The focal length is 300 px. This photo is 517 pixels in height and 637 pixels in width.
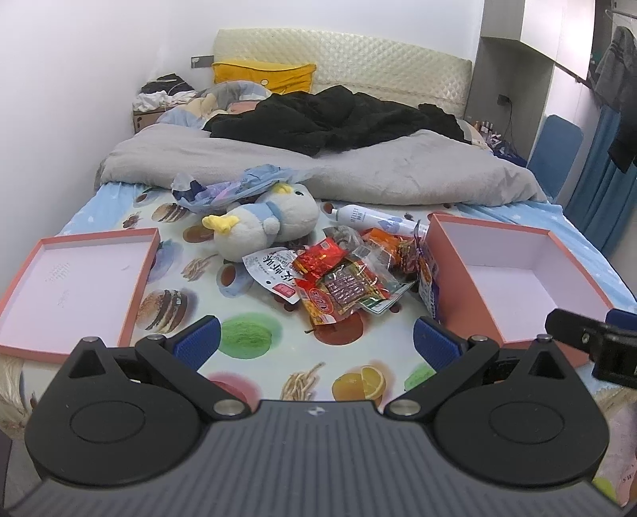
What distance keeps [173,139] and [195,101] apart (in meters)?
0.606

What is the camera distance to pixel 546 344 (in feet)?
0.247

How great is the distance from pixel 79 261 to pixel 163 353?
0.601 m

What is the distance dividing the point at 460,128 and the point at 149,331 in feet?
5.441

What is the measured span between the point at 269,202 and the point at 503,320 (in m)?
0.503

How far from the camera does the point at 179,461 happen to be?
40 millimetres

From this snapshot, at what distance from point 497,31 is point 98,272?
240.6 centimetres

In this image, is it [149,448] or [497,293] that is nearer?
[149,448]

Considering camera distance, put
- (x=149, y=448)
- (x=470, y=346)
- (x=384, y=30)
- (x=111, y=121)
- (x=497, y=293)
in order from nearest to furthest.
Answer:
(x=149, y=448) → (x=470, y=346) → (x=497, y=293) → (x=111, y=121) → (x=384, y=30)

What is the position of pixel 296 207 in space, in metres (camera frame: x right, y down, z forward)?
(-0.041, -0.078, 0.557)

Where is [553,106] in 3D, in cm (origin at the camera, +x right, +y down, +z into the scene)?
(164.2, -99.5, 140.5)

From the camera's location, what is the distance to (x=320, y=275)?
0.504 meters

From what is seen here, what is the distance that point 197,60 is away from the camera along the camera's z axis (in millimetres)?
1690

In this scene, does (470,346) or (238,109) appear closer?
(470,346)

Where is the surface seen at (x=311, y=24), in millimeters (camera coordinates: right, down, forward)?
(-44, -1515, 1592)

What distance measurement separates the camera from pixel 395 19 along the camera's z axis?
155.4cm

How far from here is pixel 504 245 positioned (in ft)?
1.870

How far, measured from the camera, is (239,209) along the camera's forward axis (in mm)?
513

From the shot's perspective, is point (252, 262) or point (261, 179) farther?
point (261, 179)

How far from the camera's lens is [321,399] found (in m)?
0.344

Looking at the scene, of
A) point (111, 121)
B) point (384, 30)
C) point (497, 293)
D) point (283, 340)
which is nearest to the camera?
point (283, 340)

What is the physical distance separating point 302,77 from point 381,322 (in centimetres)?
168.3

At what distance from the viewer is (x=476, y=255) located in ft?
1.918
